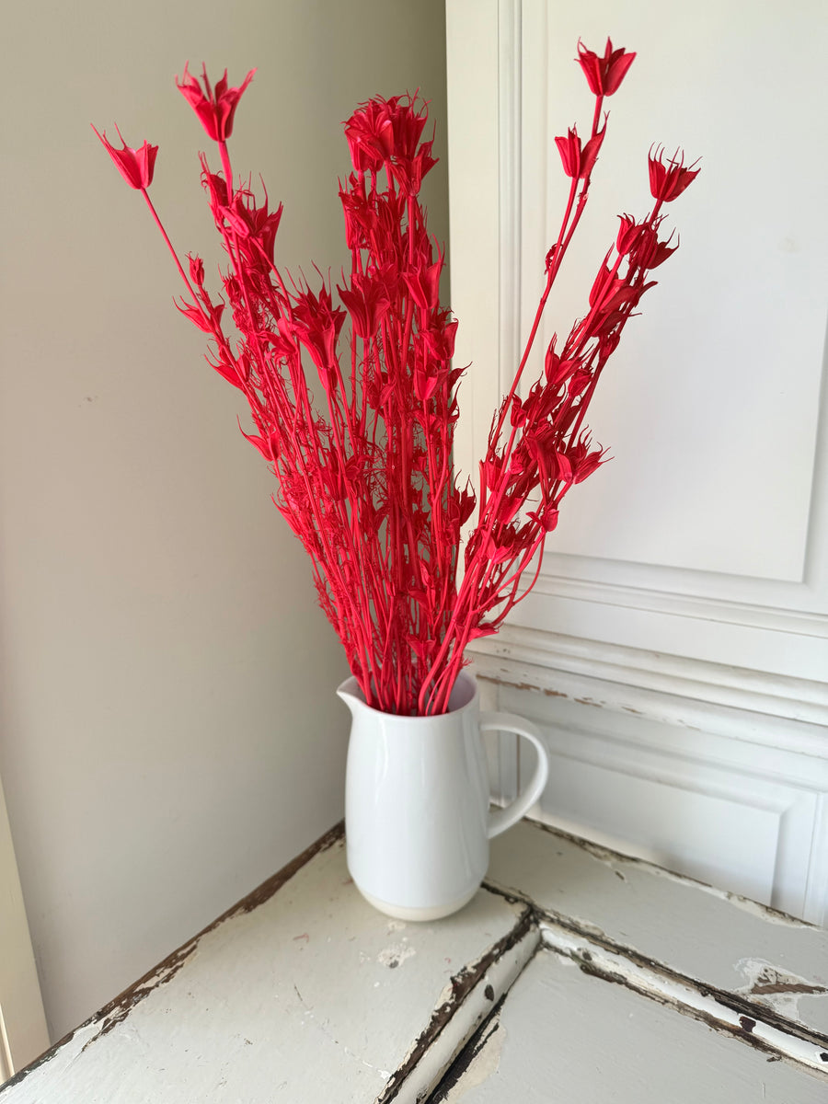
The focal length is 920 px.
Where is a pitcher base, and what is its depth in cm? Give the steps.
Location: (418, 912)
Edges: (365, 900), (467, 903)
Apparent size = √((467 - 365)² + (903 - 900)²) = 102 px
Physical size ≈ 7.7 cm
Distance = focal length · physical size / apparent size = 920 · 7.7 / 102 = 69.5 cm
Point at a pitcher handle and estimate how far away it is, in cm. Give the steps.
Location: (536, 777)
Edges: (515, 822), (517, 717)
Apparent size = √((517 - 515)² + (822 - 717)²) = 105 px
Physical size ≈ 8.3 cm
Distance = focal length · physical size / apparent size = 920 · 8.3 / 105 = 72.7 cm
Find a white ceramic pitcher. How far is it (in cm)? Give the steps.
Location: (425, 802)
Edges: (403, 917), (460, 674)
Apparent size = √((460 - 403)² + (917 - 674)²) = 250 px
Physical size ≈ 18.6 cm
Distance = focal length · physical size / apparent size = 920 · 18.6 / 250 = 68.4 cm
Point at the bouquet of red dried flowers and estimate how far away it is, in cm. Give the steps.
Location: (405, 387)
Edges: (372, 100), (443, 707)
Apparent size = √((443 - 372)² + (707 - 100)²) = 611 px
Physical size ≈ 40.1 cm
Distance = focal length · physical size / apparent size = 920 · 40.1 / 611 = 60.4 cm
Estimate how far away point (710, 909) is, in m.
0.728
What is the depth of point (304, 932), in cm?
71.8
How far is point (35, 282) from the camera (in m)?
0.608
